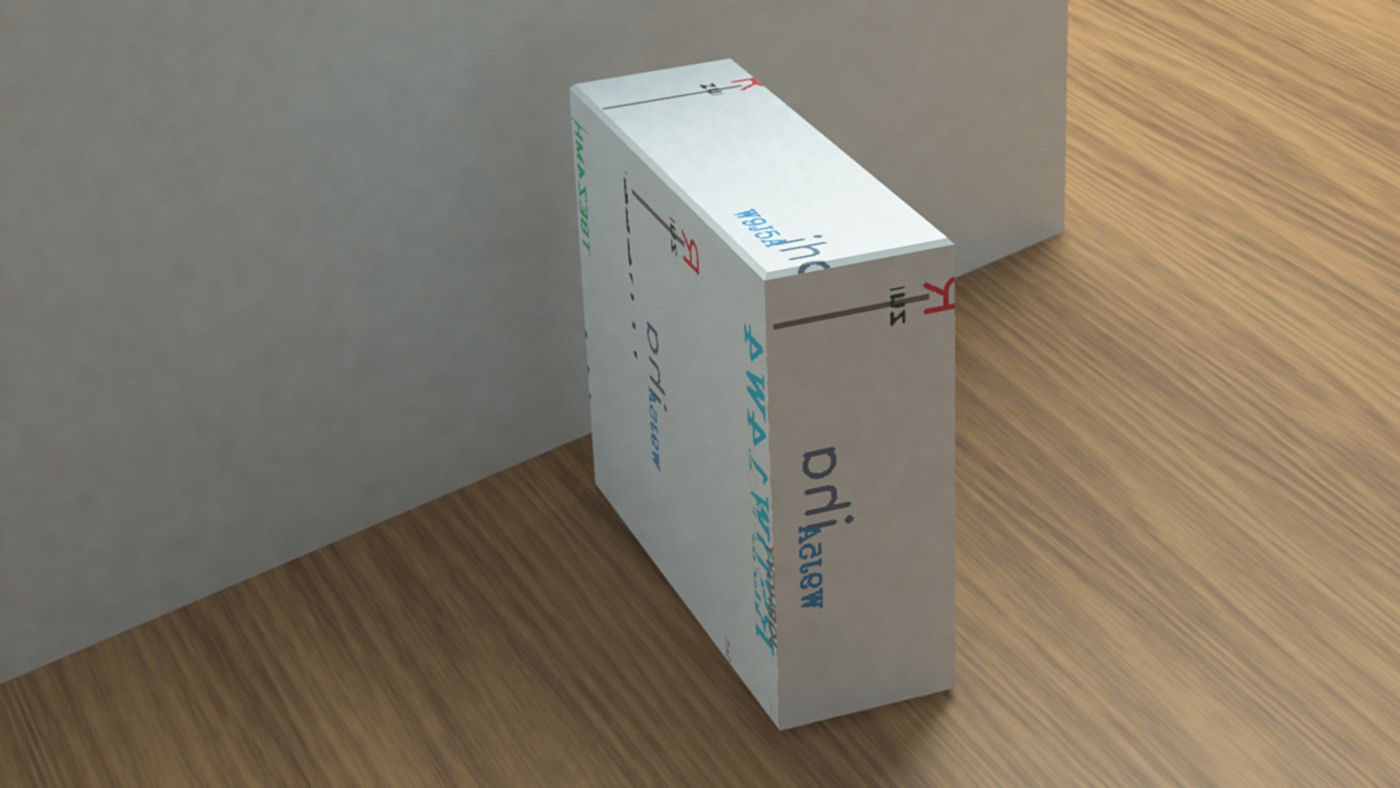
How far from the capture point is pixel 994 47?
532 millimetres

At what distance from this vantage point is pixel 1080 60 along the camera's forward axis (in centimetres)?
65.4

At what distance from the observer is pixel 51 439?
1.366 feet

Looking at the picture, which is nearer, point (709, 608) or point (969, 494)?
point (709, 608)

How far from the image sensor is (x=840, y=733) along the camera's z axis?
40.2cm

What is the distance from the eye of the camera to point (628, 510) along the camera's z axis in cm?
45.6

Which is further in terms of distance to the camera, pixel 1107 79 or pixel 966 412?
pixel 1107 79

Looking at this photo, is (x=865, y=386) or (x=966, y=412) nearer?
(x=865, y=386)

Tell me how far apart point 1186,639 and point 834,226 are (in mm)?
89

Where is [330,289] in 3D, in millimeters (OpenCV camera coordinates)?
(-59, -17, 443)

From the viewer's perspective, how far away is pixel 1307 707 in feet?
1.321

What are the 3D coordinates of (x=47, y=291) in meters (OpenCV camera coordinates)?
(-0.095, -0.015, 0.408)

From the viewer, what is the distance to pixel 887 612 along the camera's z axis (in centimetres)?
40.0

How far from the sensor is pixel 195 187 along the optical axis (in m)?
0.420

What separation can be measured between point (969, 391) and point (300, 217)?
0.131 m

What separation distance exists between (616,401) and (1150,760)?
108 millimetres

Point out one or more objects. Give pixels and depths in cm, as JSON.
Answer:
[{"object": "box", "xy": [771, 386], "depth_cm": 37.8}]

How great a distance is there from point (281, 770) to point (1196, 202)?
255 millimetres
